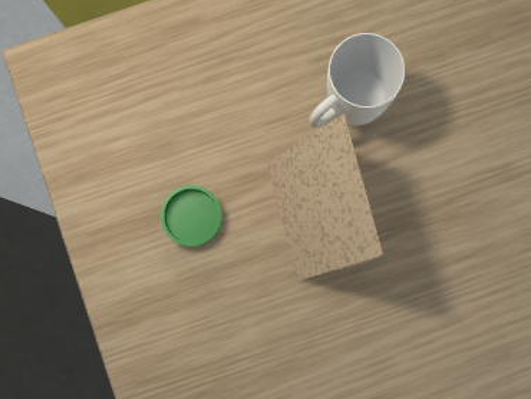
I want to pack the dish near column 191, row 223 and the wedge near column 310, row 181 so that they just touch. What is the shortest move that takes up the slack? 59 millimeters
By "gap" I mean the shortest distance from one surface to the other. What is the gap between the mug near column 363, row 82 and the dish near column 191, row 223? 122 millimeters
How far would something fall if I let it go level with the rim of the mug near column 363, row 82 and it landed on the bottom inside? 74 millimeters
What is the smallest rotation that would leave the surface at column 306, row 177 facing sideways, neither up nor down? 34 degrees
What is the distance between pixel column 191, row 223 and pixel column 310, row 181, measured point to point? 137 millimeters
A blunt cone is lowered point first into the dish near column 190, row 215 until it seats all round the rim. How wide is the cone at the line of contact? 56 millimeters
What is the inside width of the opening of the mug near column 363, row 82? 69 millimeters
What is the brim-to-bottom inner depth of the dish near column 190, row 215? 11 millimeters
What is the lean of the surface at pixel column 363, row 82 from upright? 90 degrees
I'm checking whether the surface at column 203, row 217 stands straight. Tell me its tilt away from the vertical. 90 degrees
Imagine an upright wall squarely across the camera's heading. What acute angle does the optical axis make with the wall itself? 10 degrees
